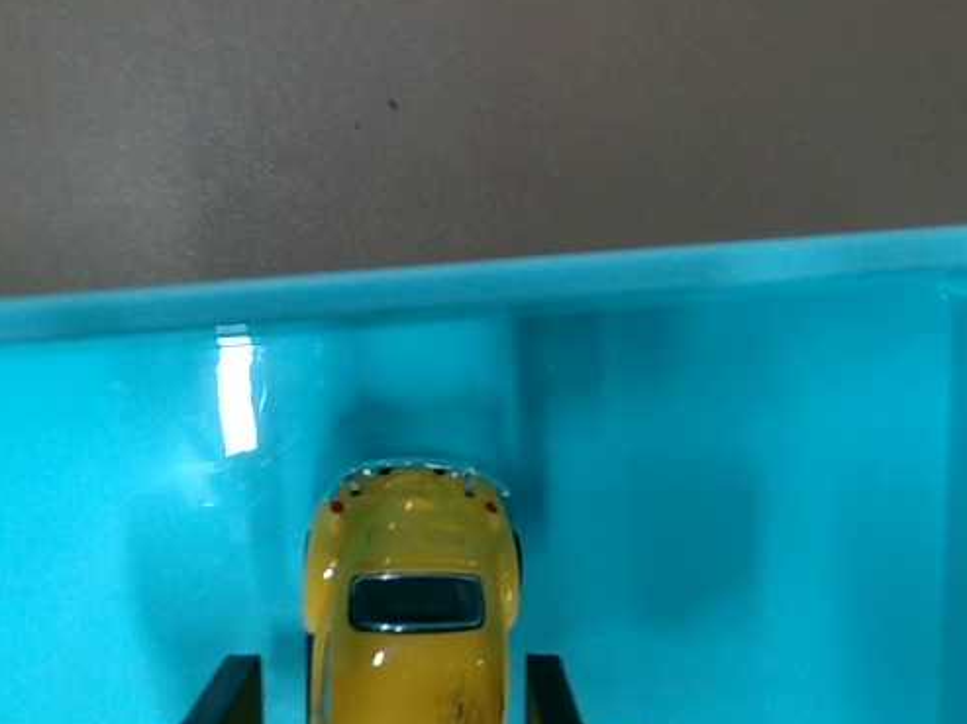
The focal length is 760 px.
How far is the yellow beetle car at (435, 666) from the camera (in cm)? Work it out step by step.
True size ≈ 3.9 cm
Edges: (308, 664), (508, 668)
Size in the image = √((508 − 308)² + (668 − 664)²) = 200 px
Depth = focal length × true size ÷ size in the image = 760 × 3.9 ÷ 200 = 14.8 cm
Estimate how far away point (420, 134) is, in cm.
16.5
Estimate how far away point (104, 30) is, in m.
0.157
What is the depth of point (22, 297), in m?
0.163
